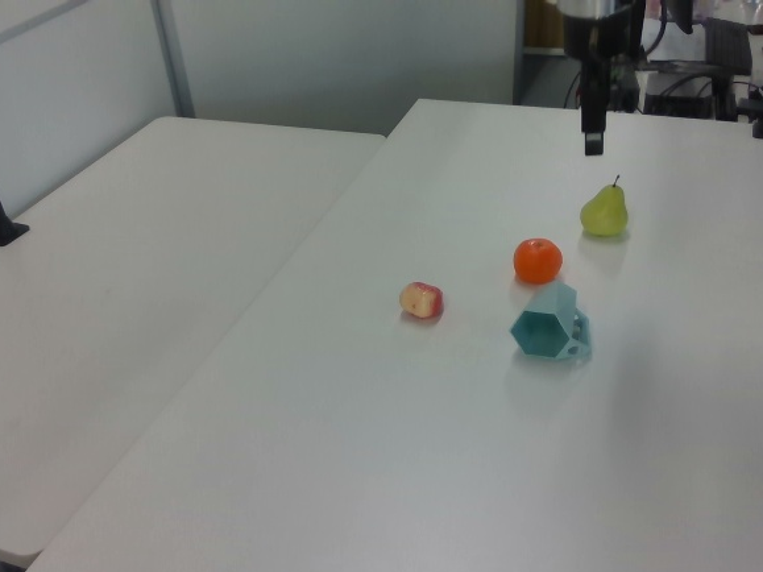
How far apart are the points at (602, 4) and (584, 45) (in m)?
0.052
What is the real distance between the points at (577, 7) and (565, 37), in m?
0.050
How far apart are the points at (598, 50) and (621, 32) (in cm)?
3.1
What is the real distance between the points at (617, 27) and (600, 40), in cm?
2.2
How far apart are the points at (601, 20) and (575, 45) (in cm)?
3.8
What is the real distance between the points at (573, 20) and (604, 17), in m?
0.034
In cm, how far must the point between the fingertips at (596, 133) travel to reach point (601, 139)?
5.4
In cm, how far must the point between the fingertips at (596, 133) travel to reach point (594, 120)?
8.2
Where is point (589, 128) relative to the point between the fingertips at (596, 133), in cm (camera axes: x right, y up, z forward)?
-3.1, -1.3, -8.2
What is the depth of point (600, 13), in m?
0.891
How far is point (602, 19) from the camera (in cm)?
90.6
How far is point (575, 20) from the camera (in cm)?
91.0
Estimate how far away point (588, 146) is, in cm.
97.6
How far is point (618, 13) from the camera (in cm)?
90.2
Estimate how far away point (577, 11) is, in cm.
88.5
